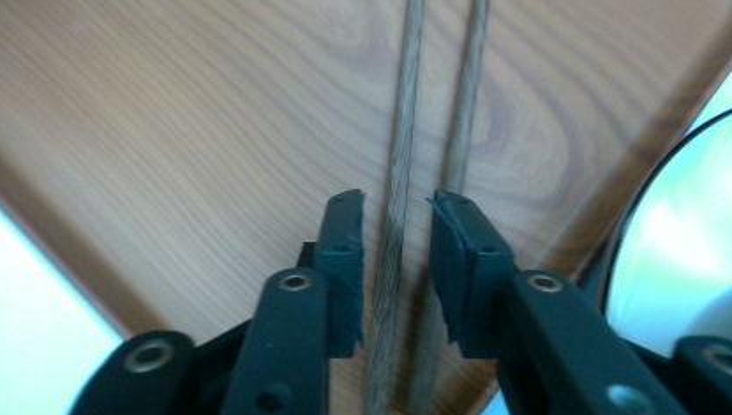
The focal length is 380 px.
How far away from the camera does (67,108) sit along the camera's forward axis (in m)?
0.131

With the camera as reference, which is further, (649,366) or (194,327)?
(194,327)

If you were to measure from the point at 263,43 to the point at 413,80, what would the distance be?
0.057m

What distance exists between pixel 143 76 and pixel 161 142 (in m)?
0.026

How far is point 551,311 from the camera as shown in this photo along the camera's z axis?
62 mm

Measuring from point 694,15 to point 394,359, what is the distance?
182 mm

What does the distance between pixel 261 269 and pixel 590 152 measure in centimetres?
12.3

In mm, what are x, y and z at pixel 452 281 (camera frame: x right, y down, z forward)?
(19, 16, 82)

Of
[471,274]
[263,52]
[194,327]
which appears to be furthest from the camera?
[263,52]

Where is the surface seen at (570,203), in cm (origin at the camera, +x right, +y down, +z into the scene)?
(7.2, -0.1, 13.4)

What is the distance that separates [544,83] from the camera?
145 millimetres

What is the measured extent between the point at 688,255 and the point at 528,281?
93 millimetres

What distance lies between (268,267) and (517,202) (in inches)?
3.43

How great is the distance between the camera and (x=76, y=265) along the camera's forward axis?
11.6cm

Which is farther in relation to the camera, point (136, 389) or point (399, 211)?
point (399, 211)

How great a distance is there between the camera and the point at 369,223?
0.422ft

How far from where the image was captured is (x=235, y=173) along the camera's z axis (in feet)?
0.425

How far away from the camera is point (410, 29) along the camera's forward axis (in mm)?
146

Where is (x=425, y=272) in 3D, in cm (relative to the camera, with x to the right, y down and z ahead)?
(2.0, 2.1, 12.5)

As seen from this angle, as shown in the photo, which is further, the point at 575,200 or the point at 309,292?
the point at 575,200

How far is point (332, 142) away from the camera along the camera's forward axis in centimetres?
13.4

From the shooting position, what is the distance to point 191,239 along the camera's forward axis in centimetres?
12.3

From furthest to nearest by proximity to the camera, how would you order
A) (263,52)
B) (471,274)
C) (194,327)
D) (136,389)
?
(263,52)
(194,327)
(471,274)
(136,389)
